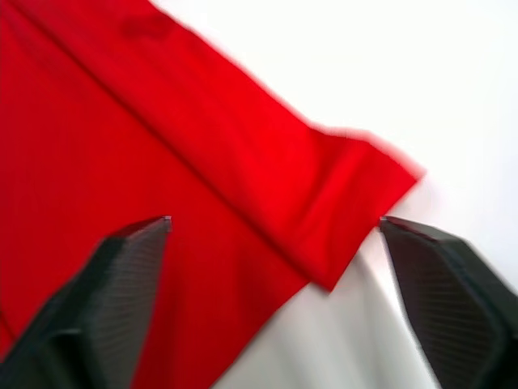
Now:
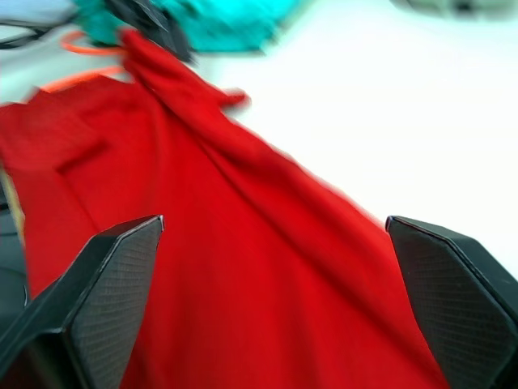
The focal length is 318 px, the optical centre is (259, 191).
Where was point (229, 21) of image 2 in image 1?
out of view
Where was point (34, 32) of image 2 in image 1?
out of view
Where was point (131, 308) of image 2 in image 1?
on the gripper
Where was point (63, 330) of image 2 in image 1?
on the gripper
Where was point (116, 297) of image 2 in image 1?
on the gripper
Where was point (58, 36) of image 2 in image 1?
out of view
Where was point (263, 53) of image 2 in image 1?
out of view
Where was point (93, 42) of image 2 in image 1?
out of view
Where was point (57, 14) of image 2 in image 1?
out of view
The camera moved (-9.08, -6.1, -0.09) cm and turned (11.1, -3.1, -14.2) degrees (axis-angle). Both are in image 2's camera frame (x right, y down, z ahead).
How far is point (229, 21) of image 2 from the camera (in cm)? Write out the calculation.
In image 1: out of view, so can't triangulate
Estimated depth ≈ 37.4 cm
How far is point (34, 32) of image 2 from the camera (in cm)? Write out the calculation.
In image 1: out of view, so can't triangulate
Estimated depth ≈ 44.6 cm
